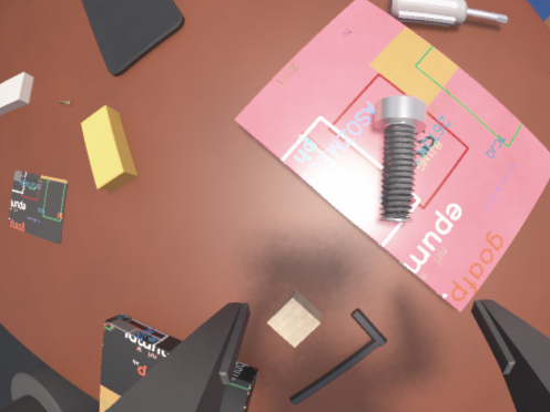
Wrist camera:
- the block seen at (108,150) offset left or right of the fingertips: Left 6 inches
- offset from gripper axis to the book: Right 3 inches; up 1 inch
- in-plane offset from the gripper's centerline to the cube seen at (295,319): Left 1 inch; down 3 inches
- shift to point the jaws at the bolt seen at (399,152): Right 1 inch; up 1 inch
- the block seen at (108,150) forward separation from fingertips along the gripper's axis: 5 inches
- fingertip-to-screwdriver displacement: Right 3 inches; up 5 inches; forward 6 inches
